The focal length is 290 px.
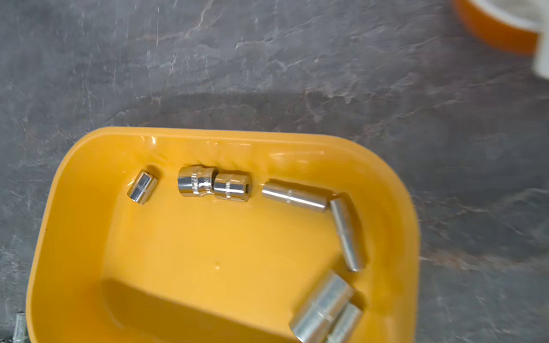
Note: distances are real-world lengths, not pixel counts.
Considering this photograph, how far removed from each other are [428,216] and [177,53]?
0.253 meters

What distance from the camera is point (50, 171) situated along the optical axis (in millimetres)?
288

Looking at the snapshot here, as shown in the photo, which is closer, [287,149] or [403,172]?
[287,149]

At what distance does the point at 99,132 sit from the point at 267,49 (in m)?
0.155

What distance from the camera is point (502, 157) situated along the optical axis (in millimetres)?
203

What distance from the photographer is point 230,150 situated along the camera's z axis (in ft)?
0.631

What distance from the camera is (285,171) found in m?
0.208

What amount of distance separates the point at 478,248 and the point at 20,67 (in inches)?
20.09

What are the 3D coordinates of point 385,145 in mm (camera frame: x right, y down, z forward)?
(76, -16, 220)

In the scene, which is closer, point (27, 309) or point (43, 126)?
point (27, 309)

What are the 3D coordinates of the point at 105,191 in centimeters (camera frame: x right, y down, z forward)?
(-15.1, 1.7, 23.4)

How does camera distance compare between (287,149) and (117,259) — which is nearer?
(287,149)

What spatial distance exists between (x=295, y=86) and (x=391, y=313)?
0.169m

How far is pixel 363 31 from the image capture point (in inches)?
9.65

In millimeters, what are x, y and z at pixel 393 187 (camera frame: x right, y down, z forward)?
(55, 8, 147)

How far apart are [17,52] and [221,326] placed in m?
0.425

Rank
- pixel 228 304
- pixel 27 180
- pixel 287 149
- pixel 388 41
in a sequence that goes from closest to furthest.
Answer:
pixel 287 149 < pixel 228 304 < pixel 388 41 < pixel 27 180

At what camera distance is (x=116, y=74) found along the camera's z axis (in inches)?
11.69

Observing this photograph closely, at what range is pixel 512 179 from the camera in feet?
0.654

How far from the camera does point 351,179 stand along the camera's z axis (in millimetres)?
184

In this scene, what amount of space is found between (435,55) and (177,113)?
0.209 metres

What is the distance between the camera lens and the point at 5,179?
302mm

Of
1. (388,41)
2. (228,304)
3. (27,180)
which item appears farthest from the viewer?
(27,180)
